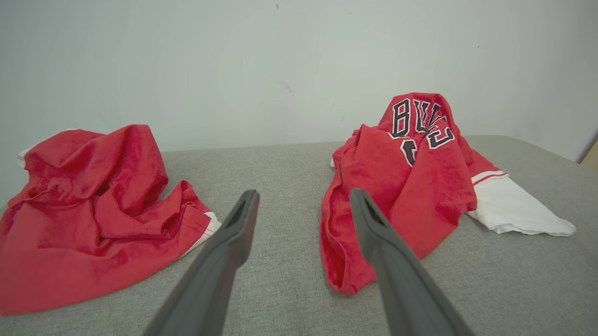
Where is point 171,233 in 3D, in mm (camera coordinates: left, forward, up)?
(116, 213, -66)

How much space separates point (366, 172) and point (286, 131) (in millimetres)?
394

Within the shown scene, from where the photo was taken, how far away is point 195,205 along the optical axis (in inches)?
9.89

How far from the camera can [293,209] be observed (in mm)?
257

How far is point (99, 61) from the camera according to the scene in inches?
17.87

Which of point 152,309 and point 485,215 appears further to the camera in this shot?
point 485,215

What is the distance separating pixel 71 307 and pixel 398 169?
12.43 inches

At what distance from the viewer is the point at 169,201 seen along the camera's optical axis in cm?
23.9

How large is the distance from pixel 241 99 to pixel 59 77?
371 mm

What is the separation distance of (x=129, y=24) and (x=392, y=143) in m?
0.530

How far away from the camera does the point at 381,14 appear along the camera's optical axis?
1.736ft

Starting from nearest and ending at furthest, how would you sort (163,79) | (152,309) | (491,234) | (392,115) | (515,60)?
(152,309) → (491,234) → (392,115) → (163,79) → (515,60)

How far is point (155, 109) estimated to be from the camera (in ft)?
1.702

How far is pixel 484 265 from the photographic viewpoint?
20.8 cm

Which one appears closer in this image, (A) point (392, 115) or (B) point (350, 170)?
(B) point (350, 170)

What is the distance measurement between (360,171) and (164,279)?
20.5 cm

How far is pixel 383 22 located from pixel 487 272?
548 mm

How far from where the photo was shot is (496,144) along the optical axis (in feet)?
1.650

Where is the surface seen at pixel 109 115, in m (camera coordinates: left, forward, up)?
(0.417, 0.504, 0.103)

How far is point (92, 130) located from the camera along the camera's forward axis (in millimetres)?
511

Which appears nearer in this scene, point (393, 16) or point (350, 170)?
point (350, 170)

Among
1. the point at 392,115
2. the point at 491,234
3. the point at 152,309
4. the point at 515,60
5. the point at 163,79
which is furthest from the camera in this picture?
the point at 515,60

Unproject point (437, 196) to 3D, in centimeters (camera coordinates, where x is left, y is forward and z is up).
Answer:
(-15.8, 25.6, -3.9)
